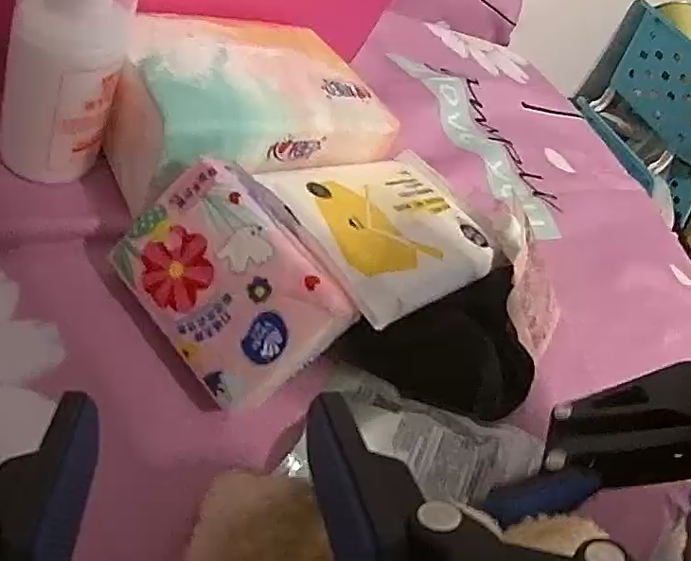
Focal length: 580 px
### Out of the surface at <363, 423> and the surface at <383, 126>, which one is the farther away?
The surface at <383, 126>

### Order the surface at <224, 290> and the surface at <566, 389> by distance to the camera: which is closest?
The surface at <224, 290>

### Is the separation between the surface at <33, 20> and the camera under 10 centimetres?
No

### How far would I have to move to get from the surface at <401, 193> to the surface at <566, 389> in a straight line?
14.5 centimetres

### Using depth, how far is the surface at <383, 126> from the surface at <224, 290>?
12.1 centimetres

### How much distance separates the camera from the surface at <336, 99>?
24.5 centimetres

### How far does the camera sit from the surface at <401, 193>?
25.8 centimetres

